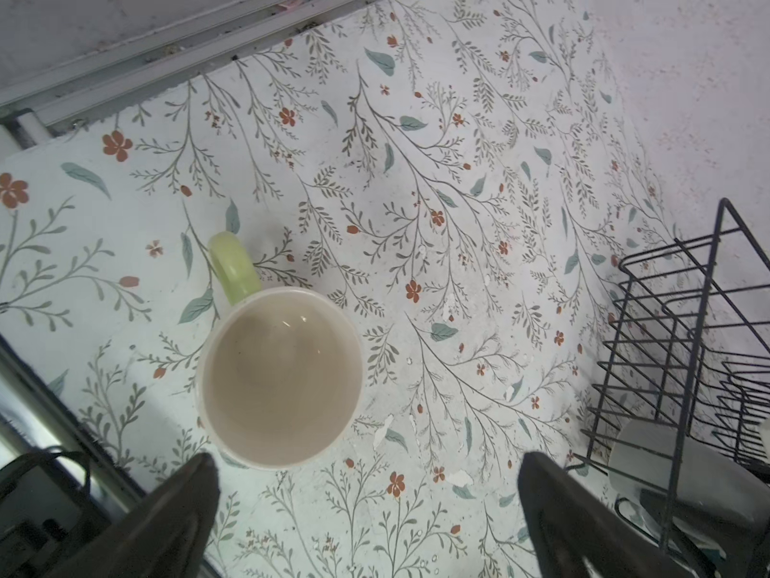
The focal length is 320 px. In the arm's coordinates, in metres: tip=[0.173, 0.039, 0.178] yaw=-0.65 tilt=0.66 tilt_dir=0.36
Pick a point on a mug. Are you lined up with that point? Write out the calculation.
Mug: pixel (279, 376)
Going straight down, the gripper lands at: (284, 373)
Offset right in the image ≈ -0.003 m
Offset up in the image ≈ -0.002 m
Image right, in the arm's axes = (cos(yaw), sin(yaw)) = (cos(-0.65), sin(-0.65)) = (0.796, -0.605)
Image up, in the arm's axes = (-sin(yaw), cos(yaw)) = (0.605, 0.796)
Move = offset right × image right + offset up × image up = -0.003 × (0.796, -0.605) + (-0.002) × (0.605, 0.796) = (-0.004, 0.000) m
Goal = tip + move = (0.173, 0.039) + (-0.004, 0.000) = (0.169, 0.039) m
Distance to move = √((-0.004)² + 0.000²) = 0.004 m
Lined up (within 0.02 m)? 0.004 < 0.02, so yes
